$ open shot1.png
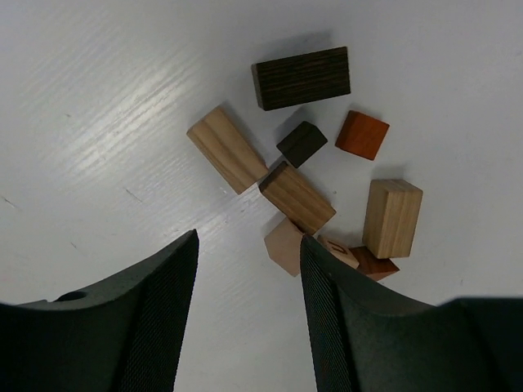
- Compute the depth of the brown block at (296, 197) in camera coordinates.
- 248 mm
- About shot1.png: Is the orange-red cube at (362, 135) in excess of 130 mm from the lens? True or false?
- True
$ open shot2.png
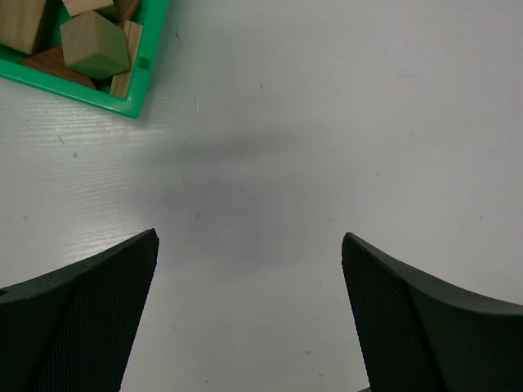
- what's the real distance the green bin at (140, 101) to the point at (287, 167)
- 162 mm
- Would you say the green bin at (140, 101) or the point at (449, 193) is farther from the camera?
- The point at (449, 193)
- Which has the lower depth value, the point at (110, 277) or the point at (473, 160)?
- The point at (110, 277)
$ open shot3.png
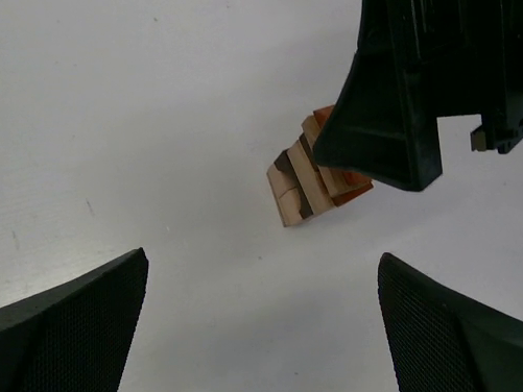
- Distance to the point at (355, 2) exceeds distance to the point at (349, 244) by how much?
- 83 mm
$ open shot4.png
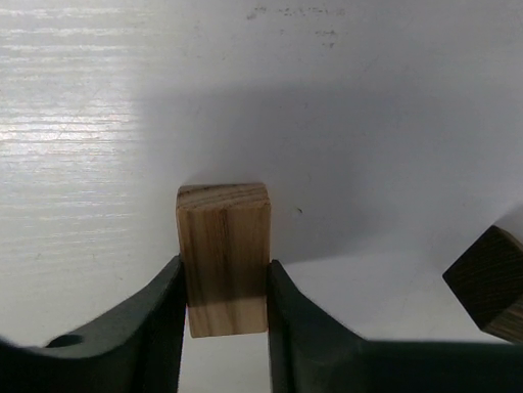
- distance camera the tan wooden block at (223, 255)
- 131 mm
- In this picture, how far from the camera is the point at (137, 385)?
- 65 mm
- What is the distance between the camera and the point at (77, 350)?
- 62 mm
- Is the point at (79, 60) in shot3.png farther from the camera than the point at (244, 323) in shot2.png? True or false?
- True
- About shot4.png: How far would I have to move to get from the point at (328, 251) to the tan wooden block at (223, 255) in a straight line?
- 45 mm
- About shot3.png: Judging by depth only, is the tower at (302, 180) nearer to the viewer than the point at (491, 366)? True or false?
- False
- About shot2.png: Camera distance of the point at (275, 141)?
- 316 mm
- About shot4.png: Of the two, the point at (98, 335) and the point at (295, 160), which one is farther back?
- The point at (295, 160)
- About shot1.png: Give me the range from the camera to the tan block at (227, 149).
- 228 mm
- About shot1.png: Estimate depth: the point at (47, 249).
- 249 mm
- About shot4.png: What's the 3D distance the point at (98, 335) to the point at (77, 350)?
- 12 mm
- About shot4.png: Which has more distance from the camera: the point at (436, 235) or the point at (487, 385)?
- The point at (436, 235)
